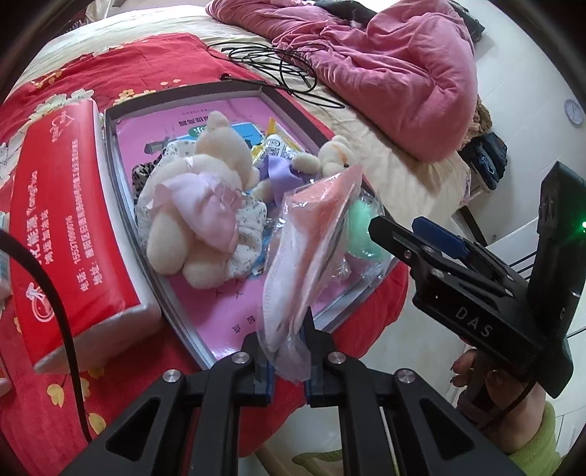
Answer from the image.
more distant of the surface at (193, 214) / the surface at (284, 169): surface at (284, 169)
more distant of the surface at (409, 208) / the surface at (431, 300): surface at (409, 208)
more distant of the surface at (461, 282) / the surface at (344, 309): surface at (344, 309)
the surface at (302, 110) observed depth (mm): 286
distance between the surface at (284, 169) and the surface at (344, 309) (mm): 121
